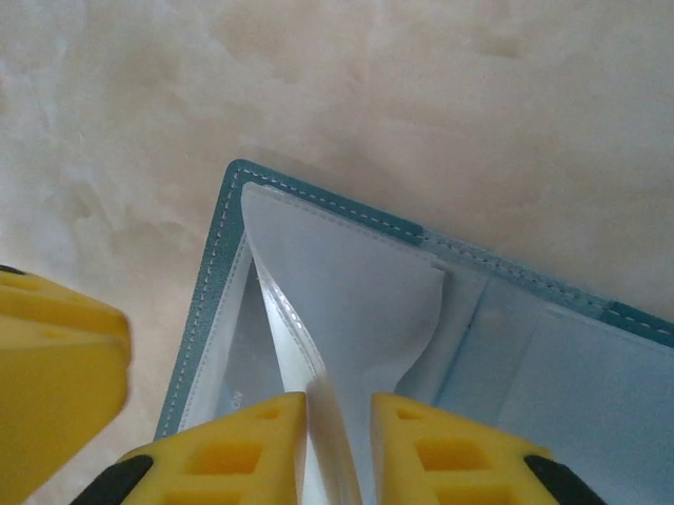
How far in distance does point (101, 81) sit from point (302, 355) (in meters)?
0.116

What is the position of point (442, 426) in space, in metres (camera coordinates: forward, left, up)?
(0.073, -0.019, -0.030)

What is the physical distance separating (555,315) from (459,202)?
3.5 centimetres

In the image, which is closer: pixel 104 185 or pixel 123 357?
pixel 123 357

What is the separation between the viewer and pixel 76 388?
0.076m

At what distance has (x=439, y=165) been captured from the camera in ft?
0.343

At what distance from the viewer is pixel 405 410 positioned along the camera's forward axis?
81 mm

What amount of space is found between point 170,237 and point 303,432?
0.080 meters

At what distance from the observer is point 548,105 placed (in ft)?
0.311

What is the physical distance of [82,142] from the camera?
0.146 metres

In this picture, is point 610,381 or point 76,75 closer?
point 610,381

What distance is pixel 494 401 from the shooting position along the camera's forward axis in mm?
100

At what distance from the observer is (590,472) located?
9.6 cm

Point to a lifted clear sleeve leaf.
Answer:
(348,284)

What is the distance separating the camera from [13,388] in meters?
0.066

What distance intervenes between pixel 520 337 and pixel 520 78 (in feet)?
0.199

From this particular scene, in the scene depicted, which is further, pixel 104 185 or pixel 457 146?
pixel 104 185

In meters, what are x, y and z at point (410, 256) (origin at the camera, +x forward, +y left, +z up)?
(0.105, -0.018, 0.000)
